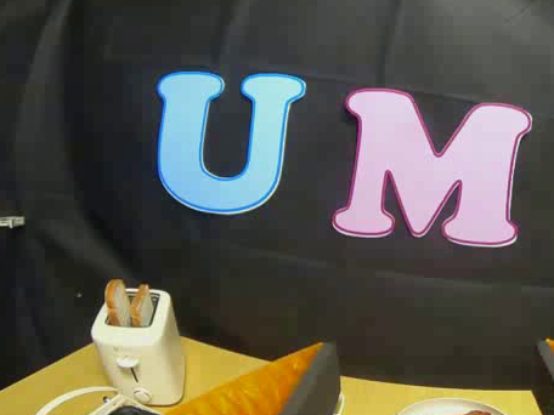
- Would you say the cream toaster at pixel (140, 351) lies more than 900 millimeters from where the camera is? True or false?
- False
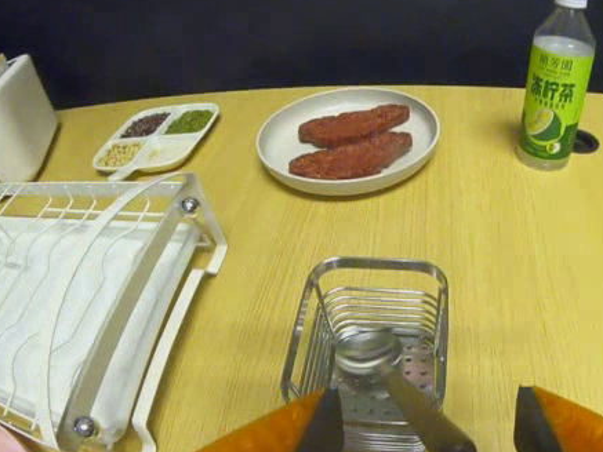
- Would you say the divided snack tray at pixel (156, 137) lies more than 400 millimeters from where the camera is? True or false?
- True
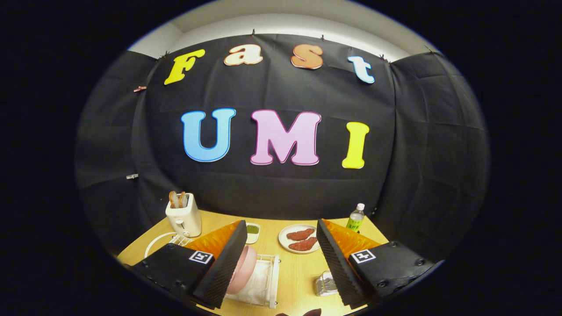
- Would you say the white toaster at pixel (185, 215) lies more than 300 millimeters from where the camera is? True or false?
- True
